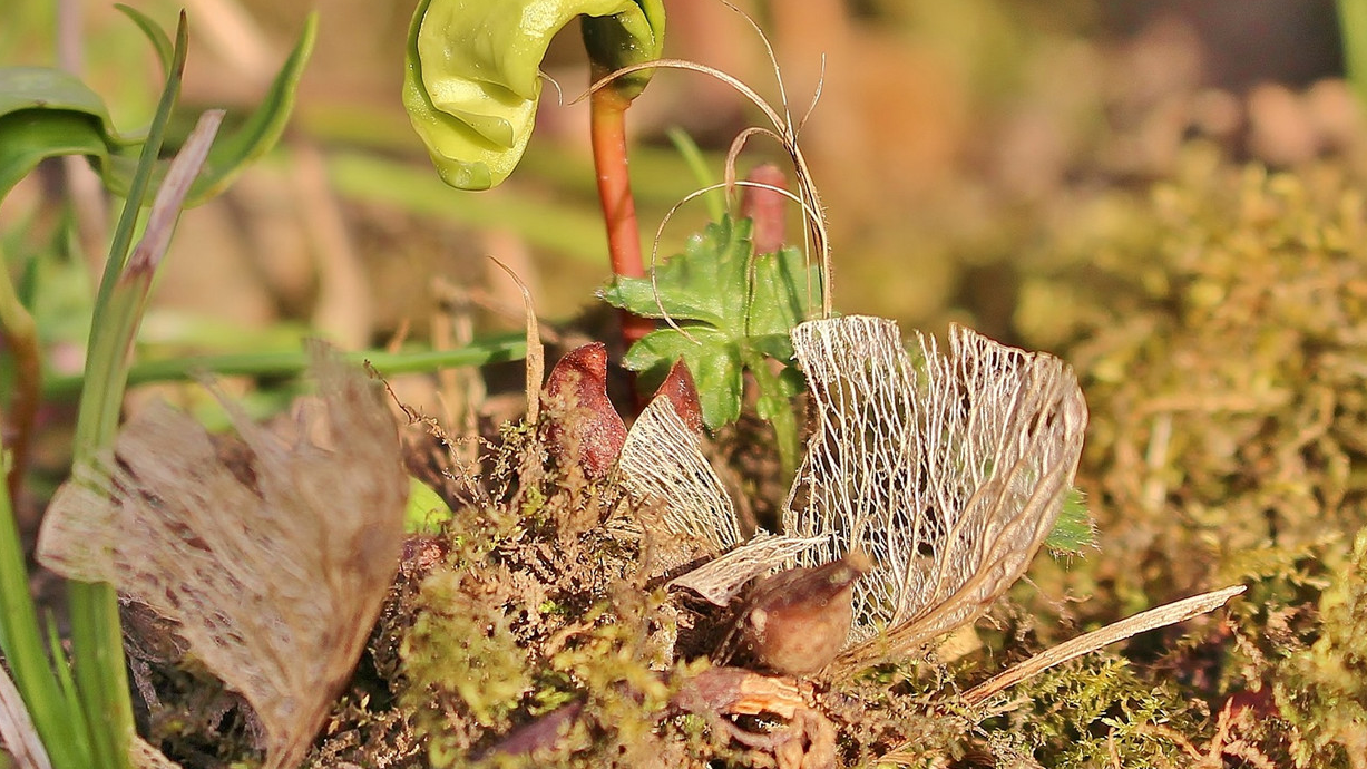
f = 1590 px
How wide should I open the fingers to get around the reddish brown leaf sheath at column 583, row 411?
The reddish brown leaf sheath at column 583, row 411: about 7 mm.
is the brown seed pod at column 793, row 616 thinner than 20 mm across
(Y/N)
Y
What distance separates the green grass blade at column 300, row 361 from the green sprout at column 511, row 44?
Roughly 63 mm in a straight line.
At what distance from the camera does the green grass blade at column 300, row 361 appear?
About 178 mm from the camera.
